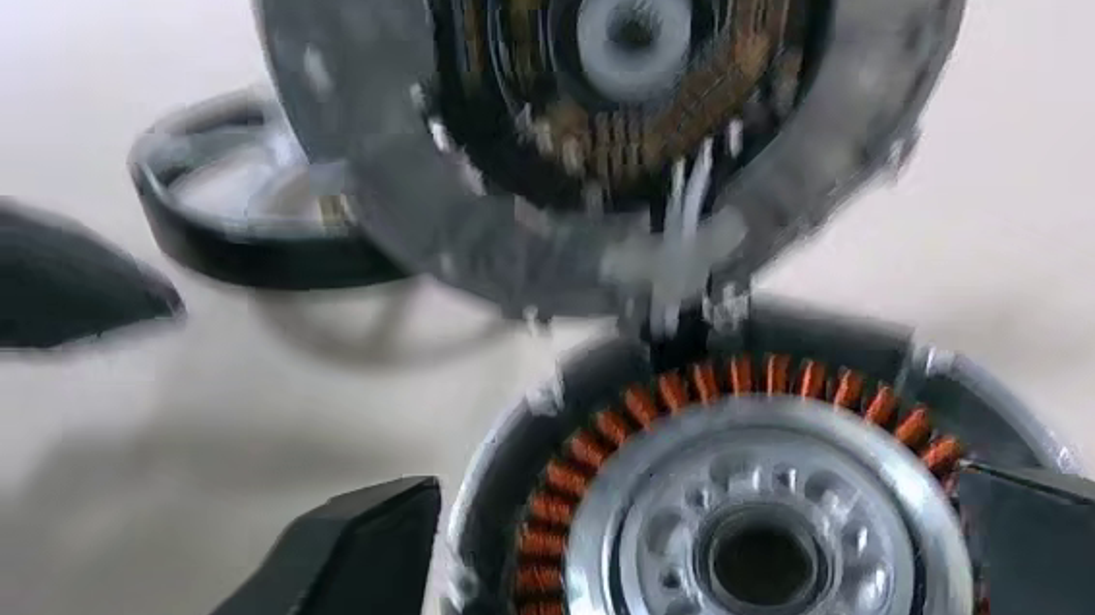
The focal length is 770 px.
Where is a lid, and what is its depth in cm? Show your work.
Pixel: (587, 130)
Edge pixels: (296, 133), (914, 133)
Apparent size = 914 - 296 = 618 px
True size ≈ 8.7 cm
Depth = focal length · true size / apparent size = 770 · 8.7 / 618 = 10.8 cm
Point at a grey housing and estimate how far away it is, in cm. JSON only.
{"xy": [341, 10], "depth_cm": 8.6}
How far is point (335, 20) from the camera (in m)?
0.087
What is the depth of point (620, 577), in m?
0.115
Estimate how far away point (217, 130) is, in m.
0.173
